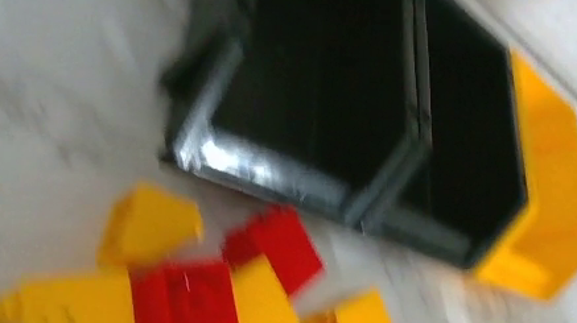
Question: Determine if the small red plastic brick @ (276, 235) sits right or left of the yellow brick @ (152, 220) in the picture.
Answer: right

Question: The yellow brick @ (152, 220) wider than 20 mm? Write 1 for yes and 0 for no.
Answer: 1

